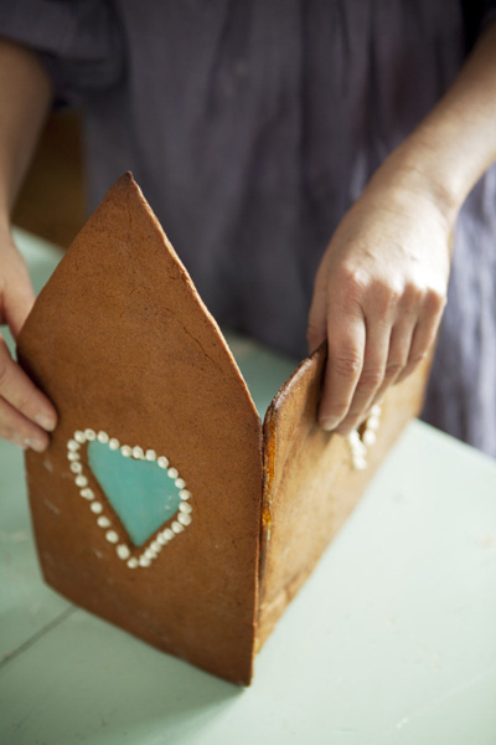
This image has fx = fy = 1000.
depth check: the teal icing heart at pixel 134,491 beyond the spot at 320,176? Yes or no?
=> No
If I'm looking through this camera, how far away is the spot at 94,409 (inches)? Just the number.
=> 19.7
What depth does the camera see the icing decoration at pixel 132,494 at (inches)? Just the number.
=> 20.6
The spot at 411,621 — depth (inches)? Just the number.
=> 22.5
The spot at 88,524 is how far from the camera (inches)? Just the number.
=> 21.5
